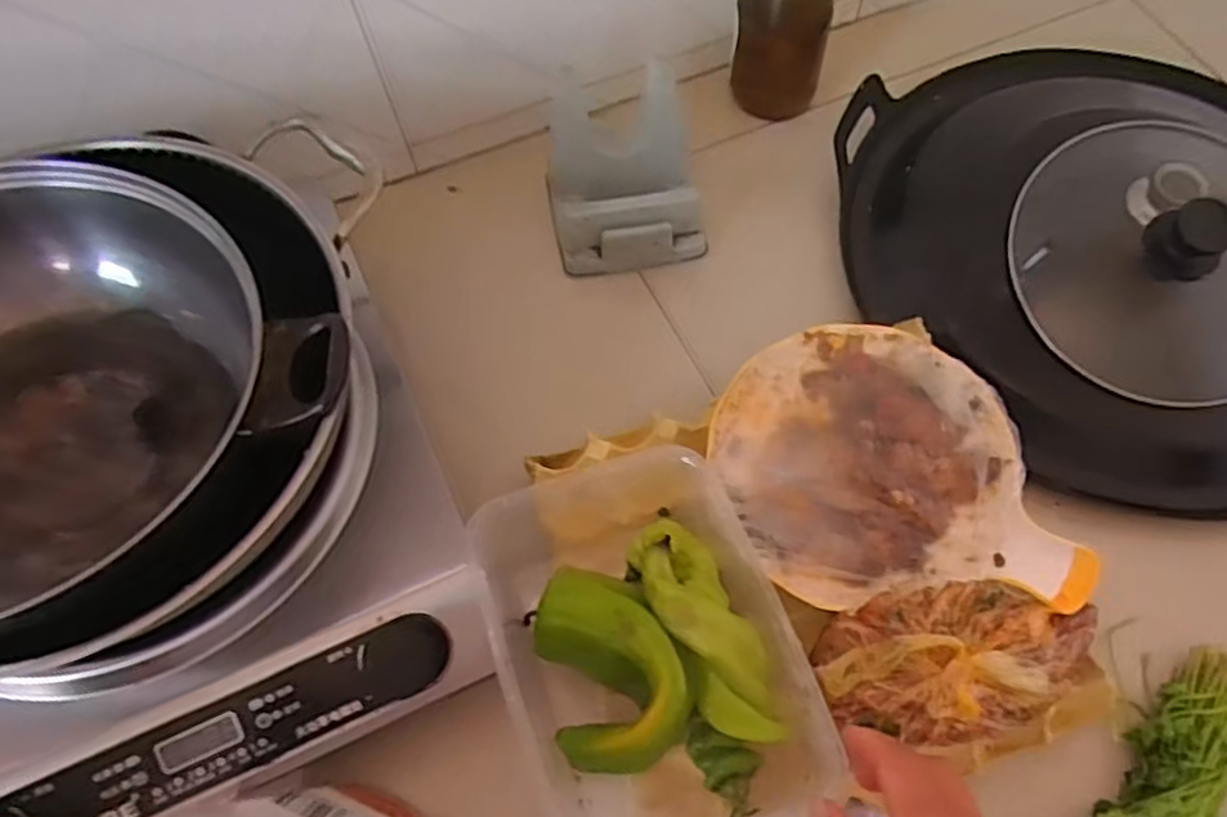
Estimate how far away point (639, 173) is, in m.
0.57
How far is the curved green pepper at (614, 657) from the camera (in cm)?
42.8
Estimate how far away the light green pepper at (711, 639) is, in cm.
43.5
